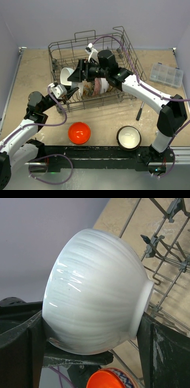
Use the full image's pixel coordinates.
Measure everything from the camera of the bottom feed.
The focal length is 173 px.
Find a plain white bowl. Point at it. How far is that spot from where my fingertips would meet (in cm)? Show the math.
Where the fingertips would meet: pixel (92, 313), depth ≈ 15.0 cm
Plain white bowl: pixel (93, 304), depth ≈ 11.5 cm
Ahead = object depth - fingertip depth = 11.5 - 15.0 = -3.5 cm
Right of the fingertips ≈ 0.1 cm
Down from the fingertips ≈ -0.9 cm
Total distance = sqrt(ahead^2 + right^2 + down^2) = sqrt((-3.5)^2 + 0.1^2 + (-0.9)^2) = 3.6 cm
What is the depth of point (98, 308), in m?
0.116
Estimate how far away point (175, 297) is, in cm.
35.2
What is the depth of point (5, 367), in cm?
6.9
